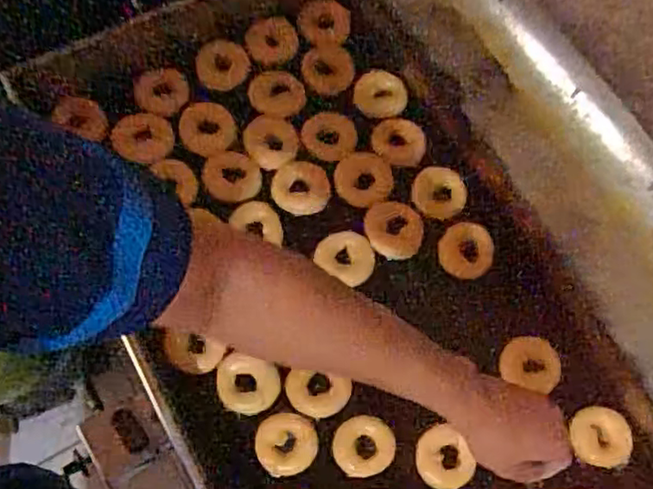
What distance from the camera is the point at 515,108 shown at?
81.4 centimetres

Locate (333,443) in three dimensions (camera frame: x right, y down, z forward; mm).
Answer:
(9, 229, 731)

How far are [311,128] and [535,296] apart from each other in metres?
0.36

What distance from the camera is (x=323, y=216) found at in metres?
0.86

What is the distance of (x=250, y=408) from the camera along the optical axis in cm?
74.3

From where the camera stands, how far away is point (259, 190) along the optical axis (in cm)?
87.3

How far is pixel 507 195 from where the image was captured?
82.3 cm

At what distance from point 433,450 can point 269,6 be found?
0.63 metres

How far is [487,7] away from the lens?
0.81m

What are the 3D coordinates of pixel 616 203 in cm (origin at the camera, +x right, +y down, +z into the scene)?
(33.0, -4.4, 75.3)

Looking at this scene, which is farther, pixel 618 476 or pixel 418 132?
pixel 418 132

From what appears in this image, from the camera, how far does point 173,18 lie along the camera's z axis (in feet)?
3.01

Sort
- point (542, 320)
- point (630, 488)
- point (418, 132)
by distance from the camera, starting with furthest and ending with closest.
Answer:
point (418, 132) → point (542, 320) → point (630, 488)

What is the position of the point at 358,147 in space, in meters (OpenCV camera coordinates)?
(0.044, -0.126, 0.886)

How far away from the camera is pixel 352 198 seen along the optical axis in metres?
0.87

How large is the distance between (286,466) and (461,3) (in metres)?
0.59

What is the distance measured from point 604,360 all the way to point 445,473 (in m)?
0.22

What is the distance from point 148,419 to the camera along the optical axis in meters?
0.85

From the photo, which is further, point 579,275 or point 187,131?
point 187,131

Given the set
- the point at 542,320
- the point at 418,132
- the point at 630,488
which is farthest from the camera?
the point at 418,132

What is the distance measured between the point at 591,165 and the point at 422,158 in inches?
8.12

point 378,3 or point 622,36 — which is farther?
point 378,3

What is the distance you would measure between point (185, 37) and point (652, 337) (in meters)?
0.71
